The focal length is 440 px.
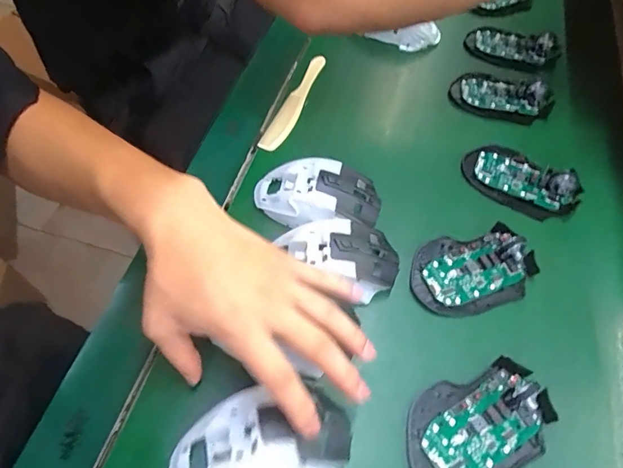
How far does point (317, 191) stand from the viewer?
0.394 meters

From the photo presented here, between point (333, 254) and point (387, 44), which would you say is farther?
point (387, 44)

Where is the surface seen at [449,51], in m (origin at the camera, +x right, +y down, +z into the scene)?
(0.179, -0.236, 0.570)

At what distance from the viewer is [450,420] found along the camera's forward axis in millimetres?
322

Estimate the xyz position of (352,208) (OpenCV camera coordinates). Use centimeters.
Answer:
(3.8, -2.3, 39.9)

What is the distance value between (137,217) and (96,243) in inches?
42.82

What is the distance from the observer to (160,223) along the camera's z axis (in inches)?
10.73

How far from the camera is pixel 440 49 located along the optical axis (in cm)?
57.2

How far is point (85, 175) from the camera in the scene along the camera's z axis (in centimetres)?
29.8

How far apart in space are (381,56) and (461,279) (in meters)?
0.336

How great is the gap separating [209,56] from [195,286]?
54.7cm

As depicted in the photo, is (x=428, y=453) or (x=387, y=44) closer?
(x=428, y=453)

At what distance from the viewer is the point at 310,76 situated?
1.741 feet

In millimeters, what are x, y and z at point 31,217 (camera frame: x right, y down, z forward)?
(-802, -46, 1259)

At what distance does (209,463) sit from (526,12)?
69.0cm

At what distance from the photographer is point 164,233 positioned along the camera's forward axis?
0.271 meters

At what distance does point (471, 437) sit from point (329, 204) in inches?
8.34

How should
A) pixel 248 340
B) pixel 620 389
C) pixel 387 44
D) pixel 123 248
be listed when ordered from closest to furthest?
pixel 248 340 → pixel 620 389 → pixel 387 44 → pixel 123 248

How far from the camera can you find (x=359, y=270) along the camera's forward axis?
361mm

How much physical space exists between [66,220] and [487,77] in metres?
1.175

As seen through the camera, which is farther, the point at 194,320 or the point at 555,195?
the point at 555,195

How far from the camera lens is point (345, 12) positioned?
0.351m

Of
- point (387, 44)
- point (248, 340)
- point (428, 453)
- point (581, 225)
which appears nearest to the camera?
point (248, 340)
